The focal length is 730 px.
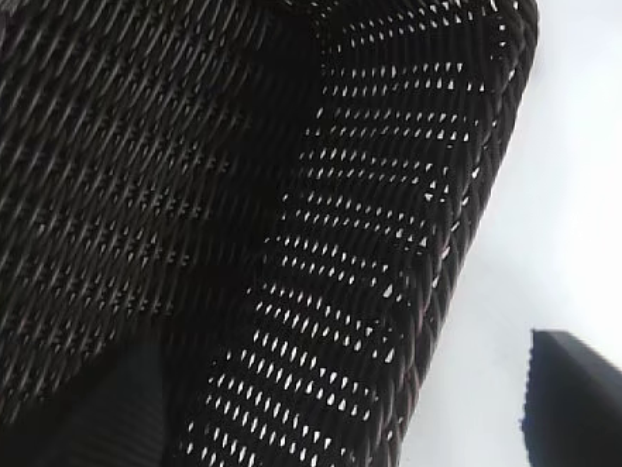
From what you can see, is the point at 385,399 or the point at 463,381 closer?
the point at 385,399

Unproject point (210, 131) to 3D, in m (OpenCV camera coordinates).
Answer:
(-0.041, -0.042, 0.301)

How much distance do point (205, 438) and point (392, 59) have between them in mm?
168

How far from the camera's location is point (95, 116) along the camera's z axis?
0.28m

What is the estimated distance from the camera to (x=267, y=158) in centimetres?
31.2

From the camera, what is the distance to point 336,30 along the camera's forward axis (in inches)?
12.44

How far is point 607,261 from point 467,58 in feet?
0.75

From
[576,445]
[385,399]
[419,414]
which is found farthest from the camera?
[419,414]

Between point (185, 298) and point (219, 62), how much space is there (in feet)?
0.32

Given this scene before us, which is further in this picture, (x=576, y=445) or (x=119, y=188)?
(x=119, y=188)

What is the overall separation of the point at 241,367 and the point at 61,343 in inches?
2.71

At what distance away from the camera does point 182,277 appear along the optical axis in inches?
11.85

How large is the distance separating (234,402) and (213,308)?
4.1cm

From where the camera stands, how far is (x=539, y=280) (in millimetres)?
407

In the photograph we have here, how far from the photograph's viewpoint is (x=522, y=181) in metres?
0.39

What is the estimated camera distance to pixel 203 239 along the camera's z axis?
0.30 metres

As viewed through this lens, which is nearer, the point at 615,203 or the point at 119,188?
the point at 119,188

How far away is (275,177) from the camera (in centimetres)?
31.4

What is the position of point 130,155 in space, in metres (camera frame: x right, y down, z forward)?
(-0.069, -0.030, 0.285)

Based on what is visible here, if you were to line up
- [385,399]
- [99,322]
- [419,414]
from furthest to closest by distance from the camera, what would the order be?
[419,414], [99,322], [385,399]

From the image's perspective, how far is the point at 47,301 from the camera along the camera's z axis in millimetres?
279

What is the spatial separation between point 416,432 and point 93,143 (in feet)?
0.71

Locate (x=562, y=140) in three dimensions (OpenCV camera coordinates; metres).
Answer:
(0.142, -0.053, 0.403)
